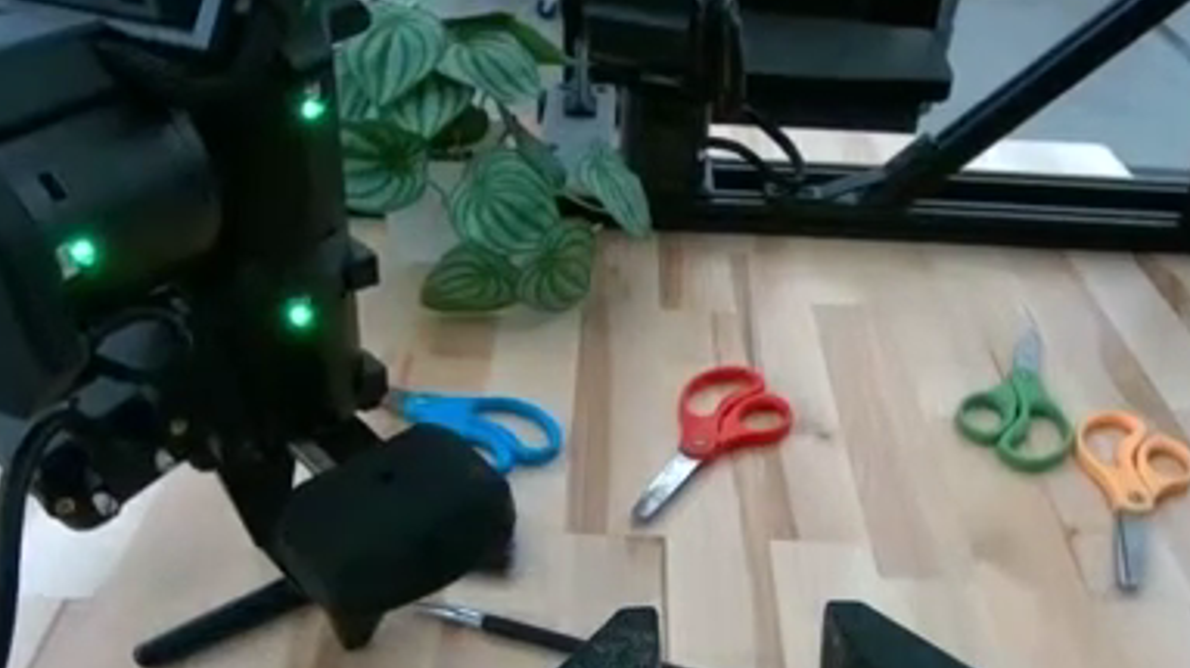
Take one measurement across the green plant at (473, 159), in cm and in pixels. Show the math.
Physical span ≈ 17.9 cm
Opposite edges: (378, 3), (563, 306)
Apparent span = √((563 - 378)² + (306 - 3)²) = 355 px
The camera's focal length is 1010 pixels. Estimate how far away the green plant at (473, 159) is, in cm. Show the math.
Distance = focal length × physical span / apparent span = 1010 × 17.9 / 355 = 50.9 cm
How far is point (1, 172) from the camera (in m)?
0.193
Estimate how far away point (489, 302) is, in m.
0.536
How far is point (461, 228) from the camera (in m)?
0.507
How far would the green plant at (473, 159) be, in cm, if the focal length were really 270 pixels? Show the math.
Distance = focal length × physical span / apparent span = 270 × 17.9 / 355 = 13.6 cm
